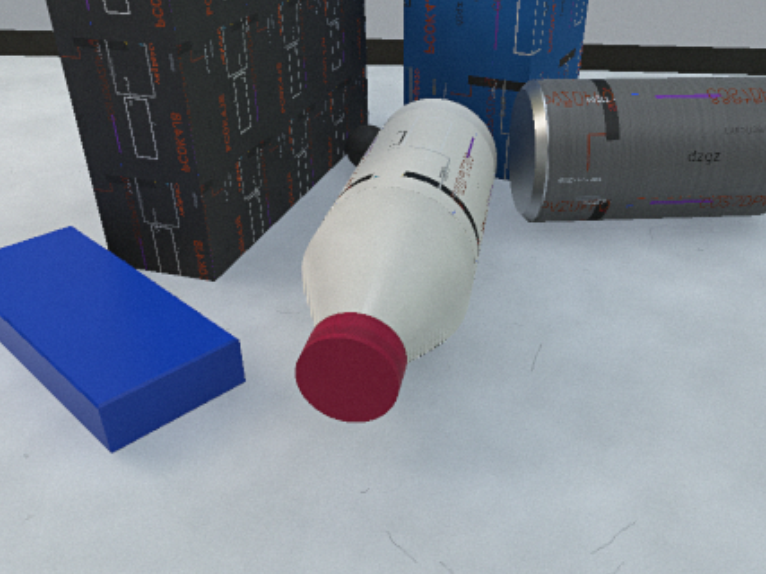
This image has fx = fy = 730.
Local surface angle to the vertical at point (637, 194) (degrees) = 17
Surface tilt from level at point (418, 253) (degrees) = 42
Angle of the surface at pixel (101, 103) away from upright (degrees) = 0
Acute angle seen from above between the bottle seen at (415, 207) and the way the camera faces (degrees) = 12
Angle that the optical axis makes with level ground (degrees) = 31
